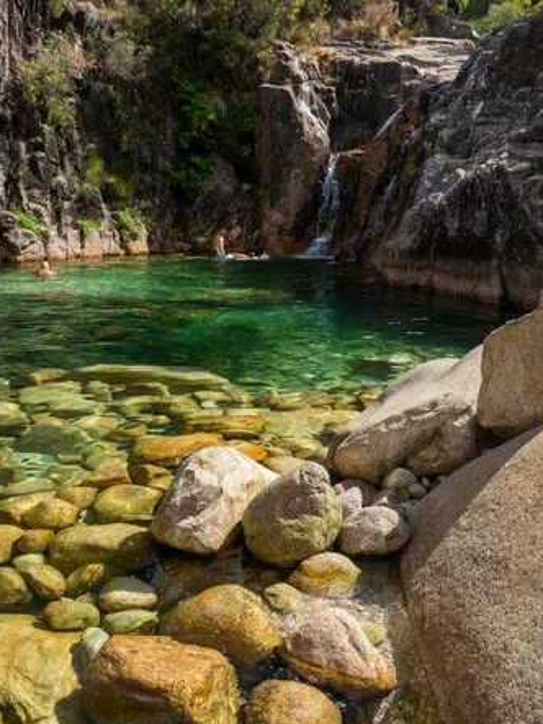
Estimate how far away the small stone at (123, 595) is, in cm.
263.1
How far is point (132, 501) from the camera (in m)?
3.482
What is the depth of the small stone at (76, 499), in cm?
358.3
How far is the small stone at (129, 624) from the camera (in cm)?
249.2
